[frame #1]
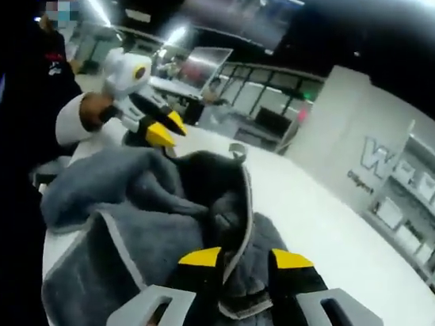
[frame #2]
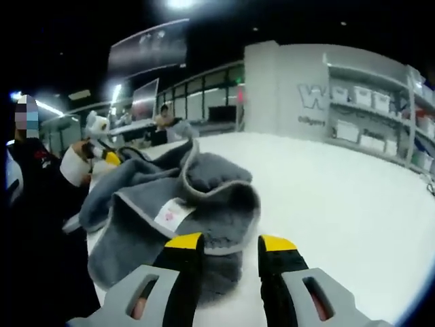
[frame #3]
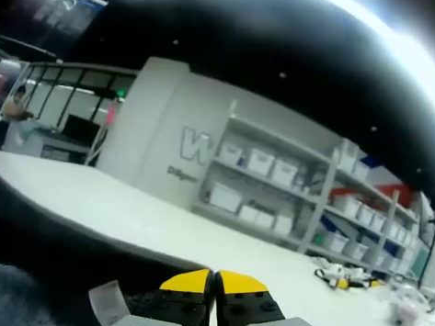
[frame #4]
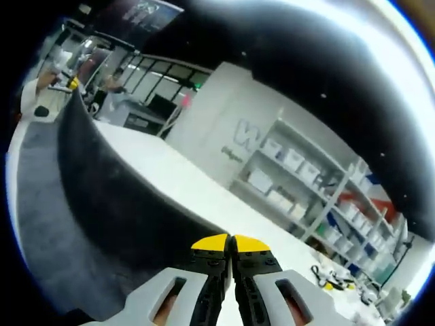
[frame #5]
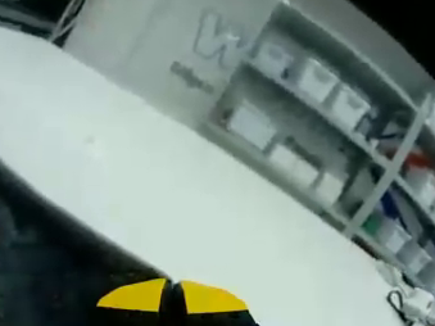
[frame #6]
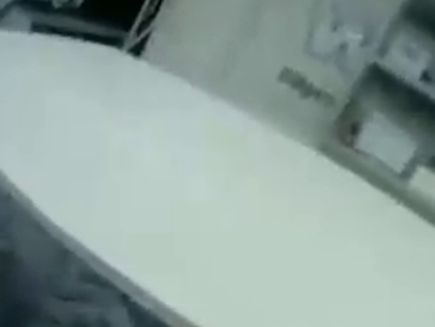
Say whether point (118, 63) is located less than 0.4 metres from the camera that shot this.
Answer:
nope
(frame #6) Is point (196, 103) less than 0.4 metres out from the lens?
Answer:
nope
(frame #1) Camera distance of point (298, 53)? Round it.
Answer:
2.9 metres
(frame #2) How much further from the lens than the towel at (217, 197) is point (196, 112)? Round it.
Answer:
4.7 metres
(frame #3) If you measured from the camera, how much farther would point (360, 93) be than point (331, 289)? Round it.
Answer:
1.4 metres
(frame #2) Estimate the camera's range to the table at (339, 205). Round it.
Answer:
0.2 metres
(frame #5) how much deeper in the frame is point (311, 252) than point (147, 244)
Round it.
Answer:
0.3 metres
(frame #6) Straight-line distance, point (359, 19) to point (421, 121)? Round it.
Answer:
0.9 metres
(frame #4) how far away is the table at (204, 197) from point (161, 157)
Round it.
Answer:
0.4 metres
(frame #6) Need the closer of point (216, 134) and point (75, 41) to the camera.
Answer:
point (216, 134)
